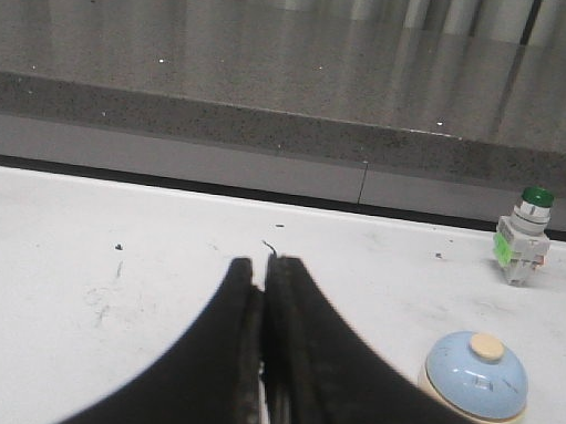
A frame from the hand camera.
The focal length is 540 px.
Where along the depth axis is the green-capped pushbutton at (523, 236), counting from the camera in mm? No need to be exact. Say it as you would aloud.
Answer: Four hundred fifty-seven millimetres.
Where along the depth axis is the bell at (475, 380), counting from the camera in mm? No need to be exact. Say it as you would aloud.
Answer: Three hundred twenty-eight millimetres.
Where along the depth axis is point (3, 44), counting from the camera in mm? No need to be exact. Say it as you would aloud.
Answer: Five hundred fifty-three millimetres.
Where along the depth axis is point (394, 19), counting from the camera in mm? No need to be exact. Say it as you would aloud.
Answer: One thousand ninety-nine millimetres.
